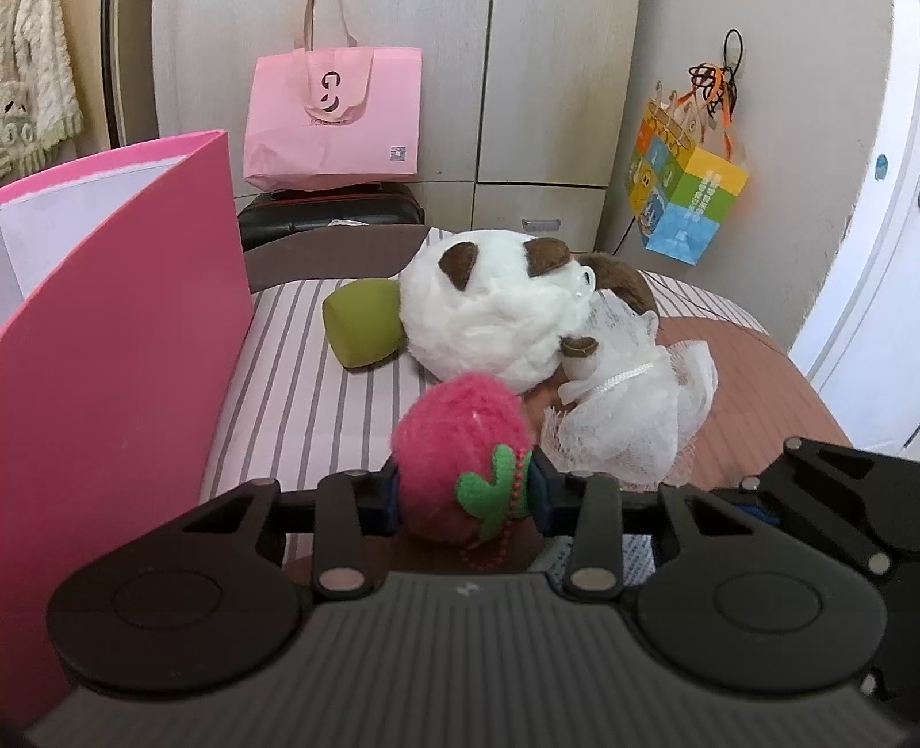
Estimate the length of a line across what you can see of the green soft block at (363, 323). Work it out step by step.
Real size ≈ 4.2 cm
Edge pixels: (358, 280), (369, 368)
Apparent size = √((369 - 358)² + (368 - 280)²) = 89 px
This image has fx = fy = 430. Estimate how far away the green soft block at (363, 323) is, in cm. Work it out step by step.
Distance = focal length · real size / apparent size = 430 · 4.2 / 89 = 20.3 cm
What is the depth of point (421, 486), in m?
0.121
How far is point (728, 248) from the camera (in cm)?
60.3
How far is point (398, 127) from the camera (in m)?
0.664
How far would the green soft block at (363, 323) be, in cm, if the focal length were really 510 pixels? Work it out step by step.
Distance = focal length · real size / apparent size = 510 · 4.2 / 89 = 24.1 cm
